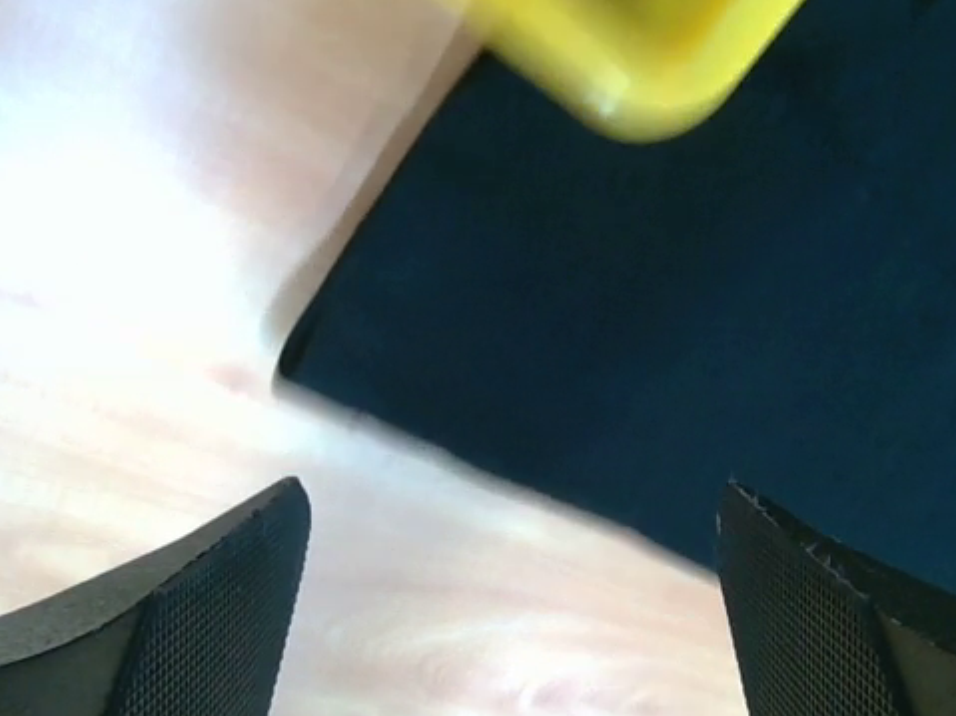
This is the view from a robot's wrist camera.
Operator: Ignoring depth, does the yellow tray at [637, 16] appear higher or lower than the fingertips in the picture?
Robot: Higher.
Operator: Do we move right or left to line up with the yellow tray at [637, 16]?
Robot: Right.
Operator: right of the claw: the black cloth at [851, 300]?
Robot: Yes.
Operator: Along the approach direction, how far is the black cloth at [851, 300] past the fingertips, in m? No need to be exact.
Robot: Approximately 0.11 m.
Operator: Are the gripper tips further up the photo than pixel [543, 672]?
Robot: Yes.
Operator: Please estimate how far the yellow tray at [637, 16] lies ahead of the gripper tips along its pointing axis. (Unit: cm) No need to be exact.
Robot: Approximately 7 cm.
